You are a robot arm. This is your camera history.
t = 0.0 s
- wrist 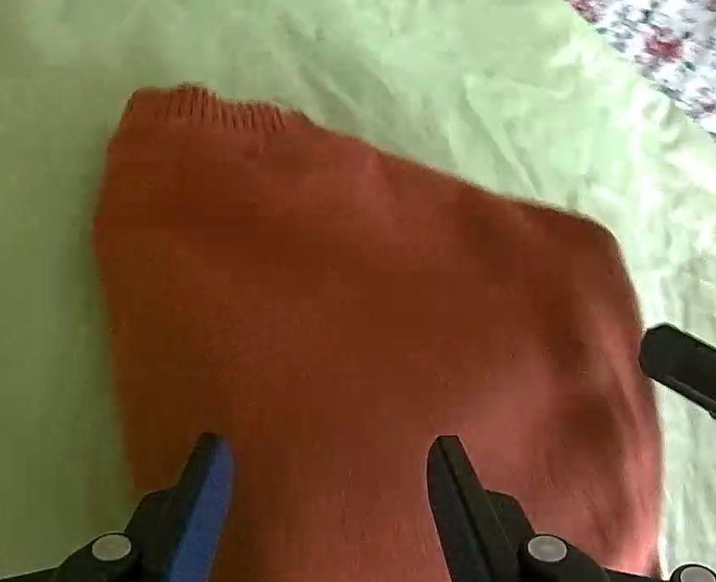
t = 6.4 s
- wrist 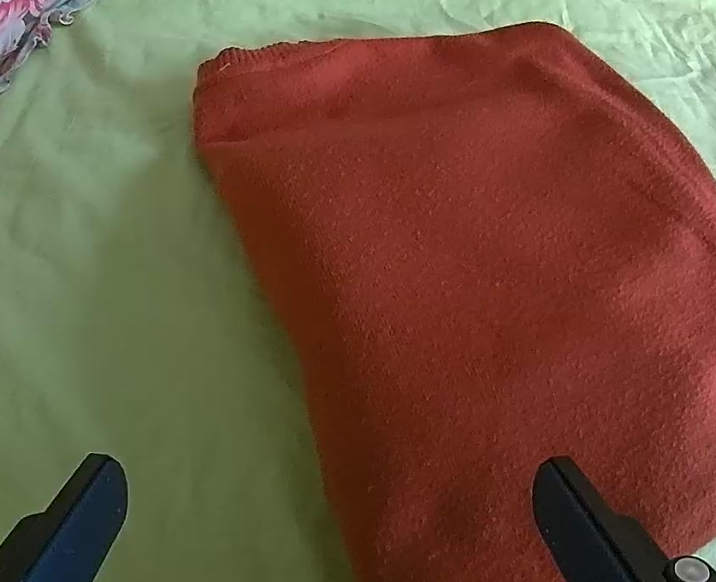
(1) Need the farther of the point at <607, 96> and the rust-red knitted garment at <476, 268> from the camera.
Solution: It's the point at <607, 96>.
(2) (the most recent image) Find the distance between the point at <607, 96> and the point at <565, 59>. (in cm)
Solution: About 3.4 cm apart.
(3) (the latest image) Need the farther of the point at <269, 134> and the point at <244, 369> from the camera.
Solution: The more distant is the point at <269, 134>.
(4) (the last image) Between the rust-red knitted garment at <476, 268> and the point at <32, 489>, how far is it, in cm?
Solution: My estimate is 18.3 cm.
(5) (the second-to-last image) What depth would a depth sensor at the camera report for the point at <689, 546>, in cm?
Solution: About 28.1 cm from the camera.
